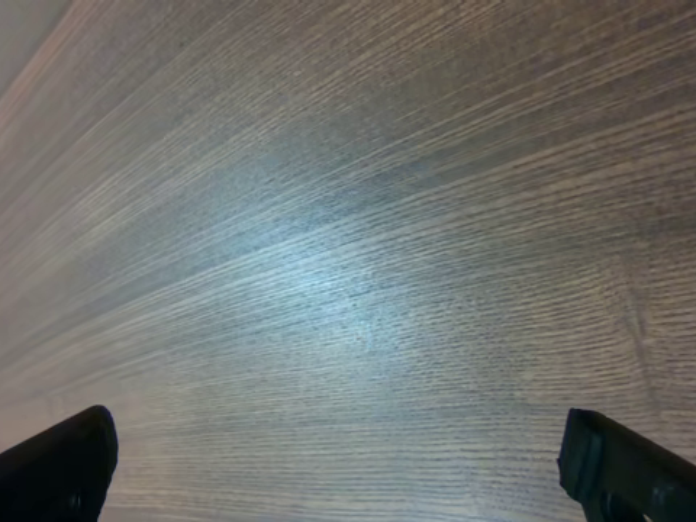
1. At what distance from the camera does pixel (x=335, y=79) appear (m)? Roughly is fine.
0.23
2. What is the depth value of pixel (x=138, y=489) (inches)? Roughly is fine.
14
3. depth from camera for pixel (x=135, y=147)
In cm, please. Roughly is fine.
32
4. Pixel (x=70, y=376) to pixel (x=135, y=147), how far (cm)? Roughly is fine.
22
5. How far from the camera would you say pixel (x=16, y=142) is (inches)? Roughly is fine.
17
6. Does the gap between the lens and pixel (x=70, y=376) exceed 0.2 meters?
Yes
